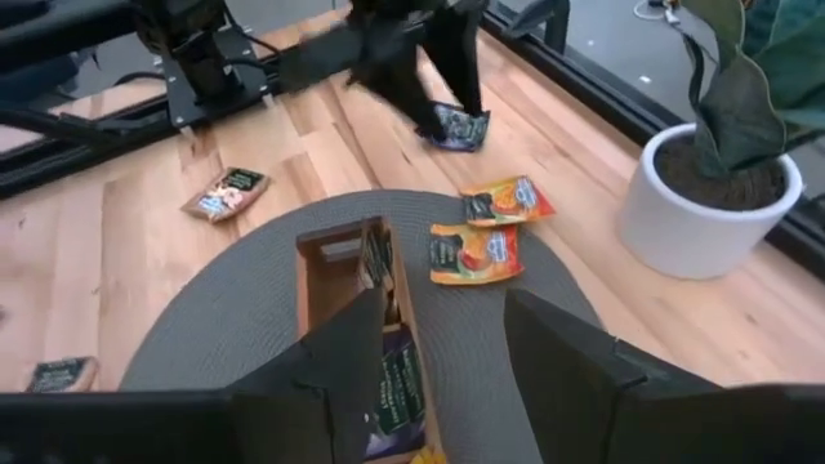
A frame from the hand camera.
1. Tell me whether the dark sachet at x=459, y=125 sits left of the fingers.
no
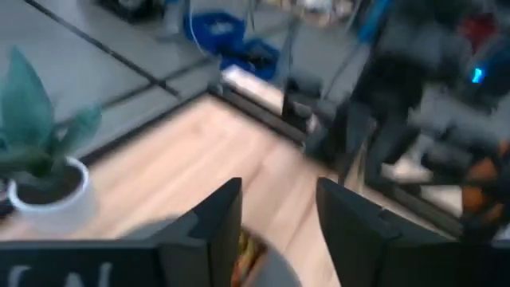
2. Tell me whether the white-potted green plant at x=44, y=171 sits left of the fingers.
yes
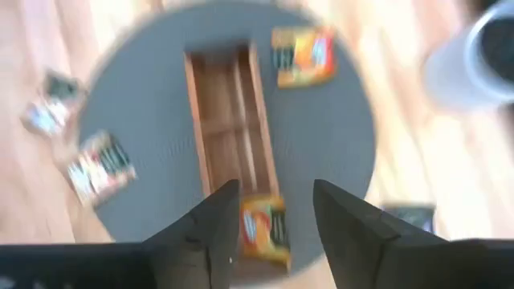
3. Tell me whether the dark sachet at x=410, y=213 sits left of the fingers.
no
